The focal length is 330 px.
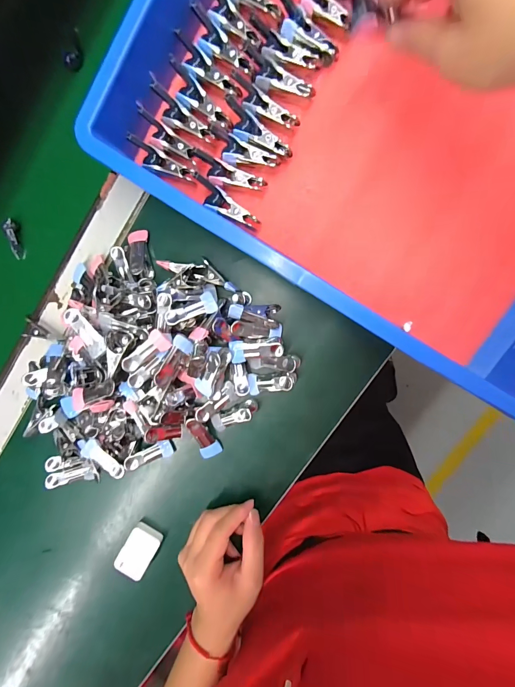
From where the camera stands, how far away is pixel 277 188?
0.310m

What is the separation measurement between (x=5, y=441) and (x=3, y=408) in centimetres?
4.1

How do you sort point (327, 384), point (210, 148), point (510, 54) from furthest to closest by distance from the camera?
1. point (327, 384)
2. point (210, 148)
3. point (510, 54)

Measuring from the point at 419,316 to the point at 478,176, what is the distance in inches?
5.25

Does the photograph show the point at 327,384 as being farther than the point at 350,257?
Yes

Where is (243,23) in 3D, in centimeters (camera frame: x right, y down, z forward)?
(-1.2, -27.5, 28.2)

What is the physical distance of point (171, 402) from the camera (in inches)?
12.42

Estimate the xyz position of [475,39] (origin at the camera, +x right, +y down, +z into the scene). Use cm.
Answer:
(11.9, -16.6, 17.9)

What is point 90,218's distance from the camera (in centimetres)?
35.2

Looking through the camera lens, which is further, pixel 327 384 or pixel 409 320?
pixel 327 384

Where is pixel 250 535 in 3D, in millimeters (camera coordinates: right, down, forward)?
(-7, 193, 331)

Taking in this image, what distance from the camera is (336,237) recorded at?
311 mm

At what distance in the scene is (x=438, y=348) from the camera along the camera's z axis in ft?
1.001

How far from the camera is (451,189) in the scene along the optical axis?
301 mm

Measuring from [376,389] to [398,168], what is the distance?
0.325m

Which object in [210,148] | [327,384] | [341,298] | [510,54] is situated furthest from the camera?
[327,384]

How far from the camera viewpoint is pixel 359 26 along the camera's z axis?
28.1 centimetres

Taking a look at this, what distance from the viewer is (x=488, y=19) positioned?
0.562 ft

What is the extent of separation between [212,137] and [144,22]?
8.9 centimetres

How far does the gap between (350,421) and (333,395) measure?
0.194 m

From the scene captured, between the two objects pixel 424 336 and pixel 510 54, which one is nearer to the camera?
pixel 510 54

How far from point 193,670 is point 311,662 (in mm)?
177

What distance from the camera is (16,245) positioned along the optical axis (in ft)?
1.182
